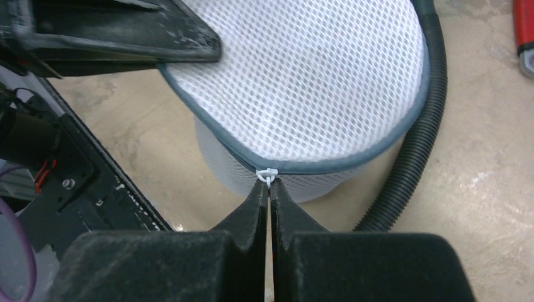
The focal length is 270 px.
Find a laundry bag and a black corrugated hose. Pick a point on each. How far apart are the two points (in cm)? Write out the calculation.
Laundry bag: at (306, 100), depth ≈ 14.8 cm
Black corrugated hose: at (383, 214), depth ≈ 23.2 cm
Difference across the image ≈ 11.0 cm
Depth difference = 23.2 − 14.8 = 8.4 cm
Distance = √(difference across the image² + depth difference²) = √(11.0² + 8.4²) = 13.8 cm
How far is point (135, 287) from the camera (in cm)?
3.0
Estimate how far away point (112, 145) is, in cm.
35.7
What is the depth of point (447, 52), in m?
0.283
